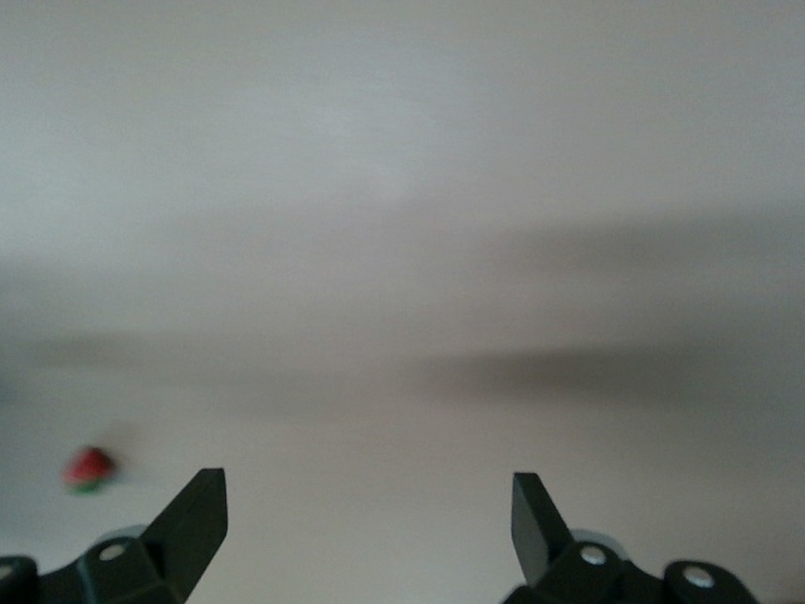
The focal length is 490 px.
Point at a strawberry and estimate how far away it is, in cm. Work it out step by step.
Pixel: (88, 468)
Opposite edges: (74, 456), (102, 485)
Size in pixels = sqrt((102 - 74)**2 + (485 - 456)**2) = 40 px
Real size ~ 3.4 cm
Depth = focal length * real size / size in pixels = 490 * 3.4 / 40 = 41.6 cm
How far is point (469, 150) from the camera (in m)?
0.291
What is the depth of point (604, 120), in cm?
27.1
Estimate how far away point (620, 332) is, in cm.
29.8
